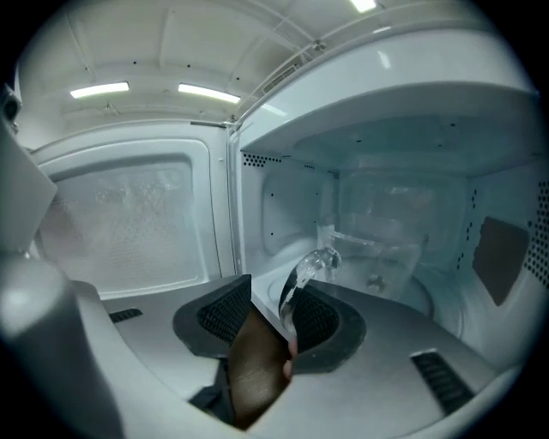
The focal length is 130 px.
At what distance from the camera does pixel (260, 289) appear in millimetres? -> 161 millimeters.
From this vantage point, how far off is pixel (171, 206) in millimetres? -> 121 millimeters.
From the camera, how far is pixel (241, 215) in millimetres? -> 149 millimeters.
